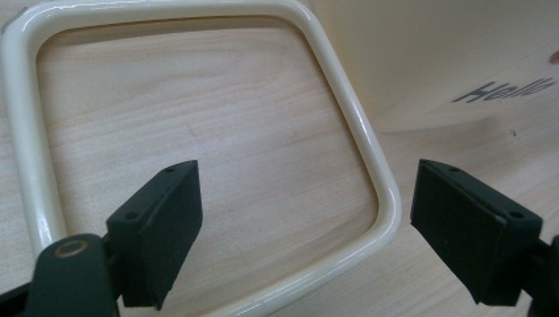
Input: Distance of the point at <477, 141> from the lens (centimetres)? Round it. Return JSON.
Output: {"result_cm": 21}
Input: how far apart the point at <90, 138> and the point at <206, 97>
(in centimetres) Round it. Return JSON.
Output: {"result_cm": 6}
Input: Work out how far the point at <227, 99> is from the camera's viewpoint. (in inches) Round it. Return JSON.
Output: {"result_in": 6}
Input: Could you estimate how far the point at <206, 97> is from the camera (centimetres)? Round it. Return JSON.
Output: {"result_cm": 15}
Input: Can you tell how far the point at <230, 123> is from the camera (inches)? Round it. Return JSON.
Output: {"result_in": 6}
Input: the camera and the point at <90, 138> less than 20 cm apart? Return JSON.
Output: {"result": true}
